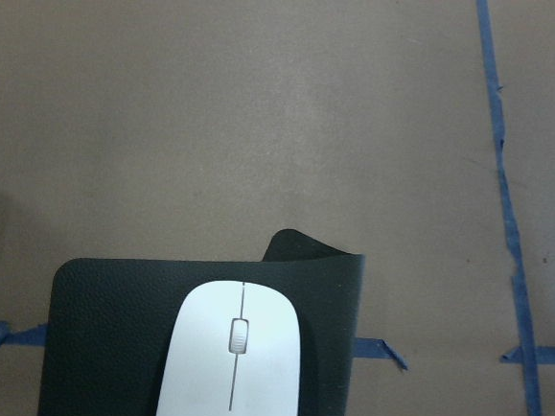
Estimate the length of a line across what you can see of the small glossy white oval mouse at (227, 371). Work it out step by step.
Real size ~ 5.6 cm
Opposite edges: (165, 368), (298, 376)
Apparent size = sqrt((298 - 165)**2 + (376 - 368)**2) = 133 px
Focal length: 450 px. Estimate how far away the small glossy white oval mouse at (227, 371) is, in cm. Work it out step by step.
Distance from the camera = focal length * real size / apparent size = 450 * 5.6 / 133 = 18.9 cm
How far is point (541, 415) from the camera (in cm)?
24.5
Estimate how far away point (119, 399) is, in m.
0.195
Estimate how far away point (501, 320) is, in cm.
25.7
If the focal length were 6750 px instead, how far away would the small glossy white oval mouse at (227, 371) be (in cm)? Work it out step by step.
Distance from the camera = focal length * real size / apparent size = 6750 * 5.6 / 133 = 284.2 cm
